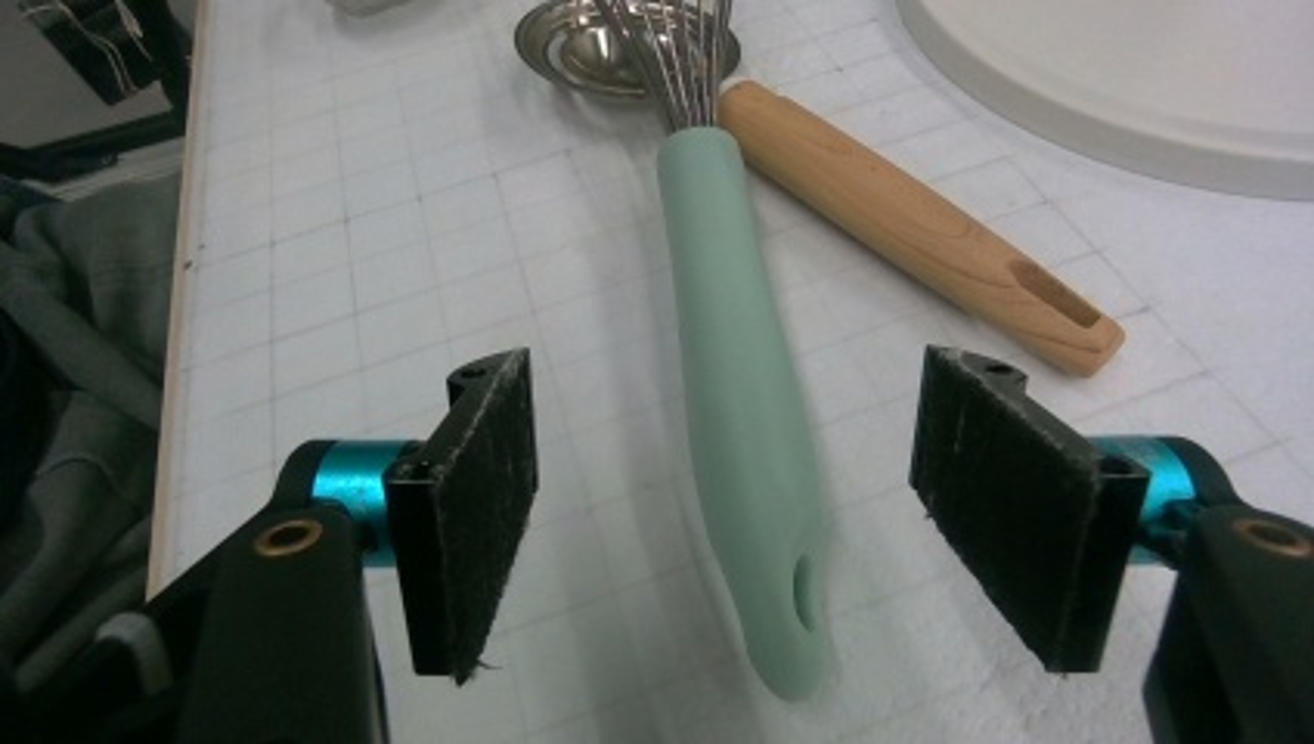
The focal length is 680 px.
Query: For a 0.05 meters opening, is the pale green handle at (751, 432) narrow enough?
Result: Yes
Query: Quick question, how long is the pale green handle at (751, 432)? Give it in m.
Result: 0.134 meters
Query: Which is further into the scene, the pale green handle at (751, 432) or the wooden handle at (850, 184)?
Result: The wooden handle
